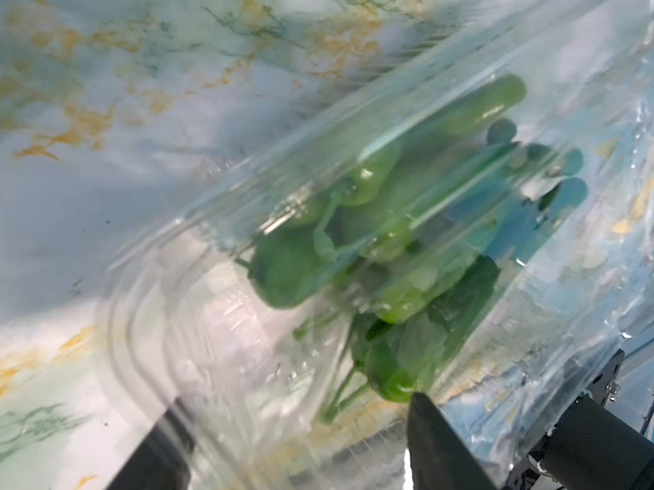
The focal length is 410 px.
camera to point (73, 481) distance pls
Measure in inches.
Depth: 5.2 inches.
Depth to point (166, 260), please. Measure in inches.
Around 4.7 inches.
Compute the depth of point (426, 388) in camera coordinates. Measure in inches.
Looks like 6.0 inches.
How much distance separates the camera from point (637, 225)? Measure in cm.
The camera is 33.6 centimeters from point (637, 225).
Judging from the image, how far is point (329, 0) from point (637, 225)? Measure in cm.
About 32.7 centimeters apart.
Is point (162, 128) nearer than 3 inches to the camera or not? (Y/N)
N
